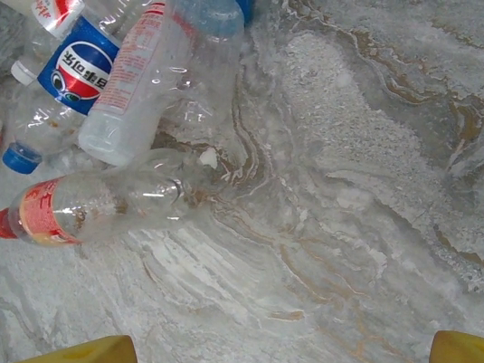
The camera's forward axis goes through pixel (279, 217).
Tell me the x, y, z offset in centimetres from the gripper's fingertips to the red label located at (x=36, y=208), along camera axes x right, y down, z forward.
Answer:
-20.5, -4.3, 20.0
